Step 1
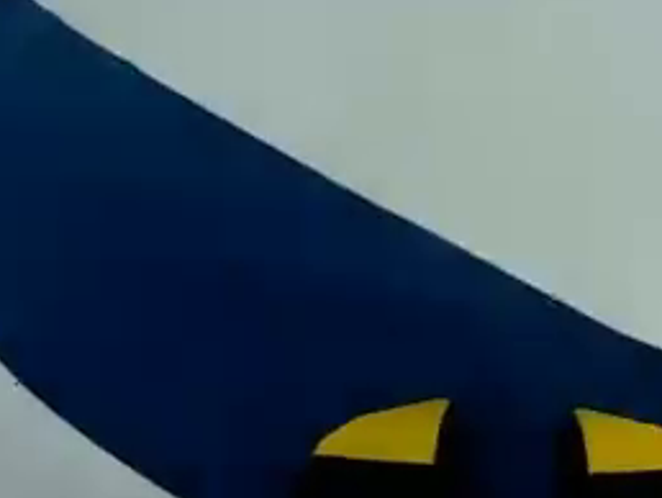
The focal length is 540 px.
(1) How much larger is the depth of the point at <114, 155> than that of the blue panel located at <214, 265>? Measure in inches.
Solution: about 1.1 inches
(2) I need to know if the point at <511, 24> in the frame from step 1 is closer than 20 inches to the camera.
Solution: yes
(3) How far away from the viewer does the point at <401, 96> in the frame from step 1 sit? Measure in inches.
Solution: about 7.1 inches
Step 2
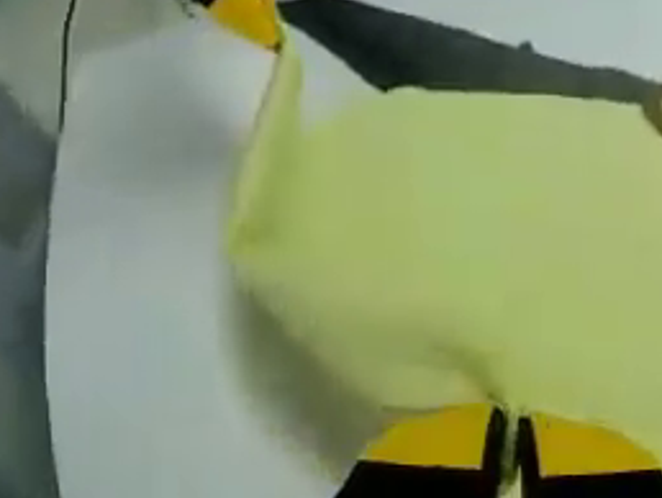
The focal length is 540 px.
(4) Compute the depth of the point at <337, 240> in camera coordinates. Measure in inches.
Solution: about 11.8 inches
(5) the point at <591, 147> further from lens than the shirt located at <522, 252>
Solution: yes
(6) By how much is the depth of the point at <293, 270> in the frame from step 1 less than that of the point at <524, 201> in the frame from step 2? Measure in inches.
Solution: 5.7 inches
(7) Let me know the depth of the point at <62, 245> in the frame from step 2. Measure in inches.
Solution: about 13.8 inches
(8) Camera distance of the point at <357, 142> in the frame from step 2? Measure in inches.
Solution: about 14.5 inches
